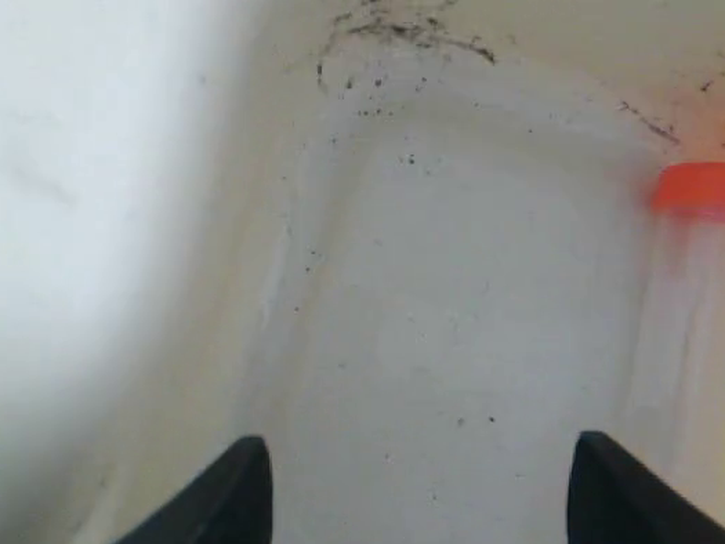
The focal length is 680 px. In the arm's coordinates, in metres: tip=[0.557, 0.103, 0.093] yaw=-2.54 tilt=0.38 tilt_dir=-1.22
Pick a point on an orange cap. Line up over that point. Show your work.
Orange cap: at (717, 189)
Going straight down, the gripper lands at: (393, 407)
Error right in the picture ~ 0.097 m
Error up in the picture ~ 0.071 m
Picture right, in the arm's axes = (cos(yaw), sin(yaw)) = (cos(-2.54), sin(-2.54)) = (-0.824, -0.566)
Picture up, in the arm's axes = (-sin(yaw), cos(yaw)) = (0.566, -0.824)
Move = error right * picture right + error up * picture up = 0.097 * (-0.824, -0.566) + 0.071 * (0.566, -0.824) = (-0.040, -0.113) m
New position = tip + move = (0.557, 0.103) + (-0.040, -0.113) = (0.517, -0.010) m
Distance to move = sqrt((-0.040)**2 + (-0.113)**2) = 0.120 m
Lined up to begin with (within 0.02 m)? 0.120 >= 0.02, so no
